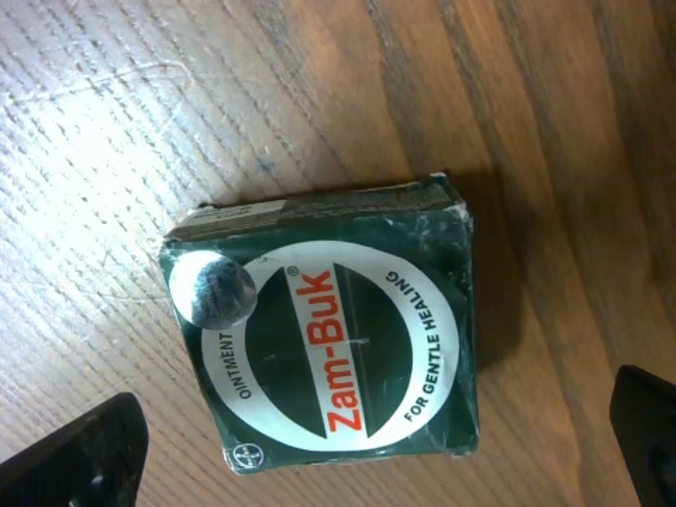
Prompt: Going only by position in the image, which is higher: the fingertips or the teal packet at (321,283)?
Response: The teal packet at (321,283).

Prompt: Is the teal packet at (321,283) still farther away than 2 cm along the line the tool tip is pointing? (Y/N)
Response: N.

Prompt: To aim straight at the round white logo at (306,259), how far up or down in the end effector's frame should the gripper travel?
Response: Up by 3 cm.

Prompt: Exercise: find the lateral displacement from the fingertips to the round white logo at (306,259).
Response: Left by 1 cm.

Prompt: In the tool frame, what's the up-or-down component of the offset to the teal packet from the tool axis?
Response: Up by 3 cm.

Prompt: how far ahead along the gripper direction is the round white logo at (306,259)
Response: 1 cm.

